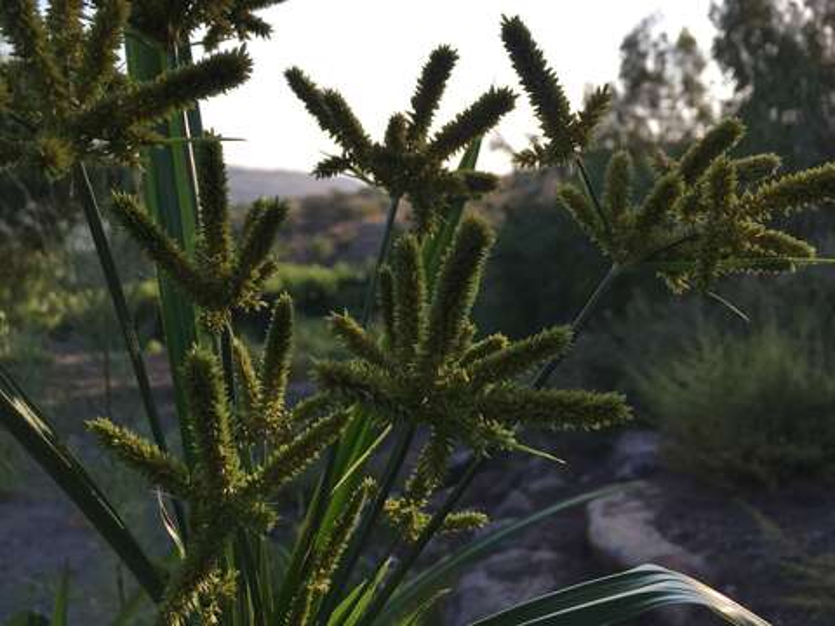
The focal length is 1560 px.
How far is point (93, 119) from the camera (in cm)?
43.4
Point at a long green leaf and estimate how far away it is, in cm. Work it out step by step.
Position in the image: (171, 218)
Edge pixels: (153, 47), (188, 461)
Apparent span = √((188 - 153)² + (461 - 47)²) = 415 px
Real span ≈ 14.9 cm
Depth = focal length × real span / apparent span = 1560 × 14.9 / 415 = 56.0 cm
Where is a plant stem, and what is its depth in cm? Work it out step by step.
Position in the image: (117, 299)
Edge pixels: (79, 164), (162, 449)
Apparent span = √((162 - 79)² + (449 - 164)²) = 297 px
Real span ≈ 8.9 cm
Depth = focal length × real span / apparent span = 1560 × 8.9 / 297 = 46.7 cm
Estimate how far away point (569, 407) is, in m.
0.428
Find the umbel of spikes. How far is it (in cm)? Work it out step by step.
Position in the image: (451, 371)
Edge pixels: (381, 301), (521, 444)
Apparent span = √((521 - 381)² + (444 - 301)²) = 200 px
Real span ≈ 5.5 cm
Depth = focal length × real span / apparent span = 1560 × 5.5 / 200 = 42.9 cm
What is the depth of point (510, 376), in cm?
43.6
